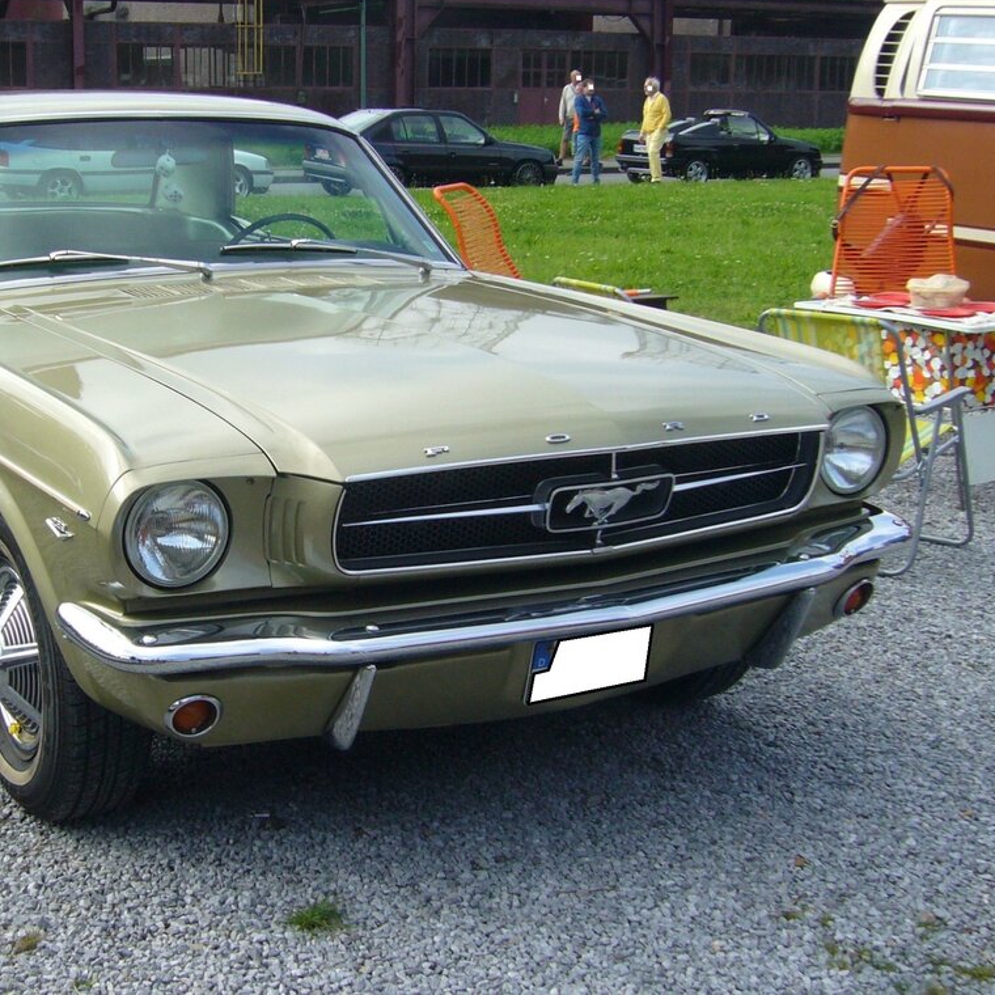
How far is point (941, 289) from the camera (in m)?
6.152
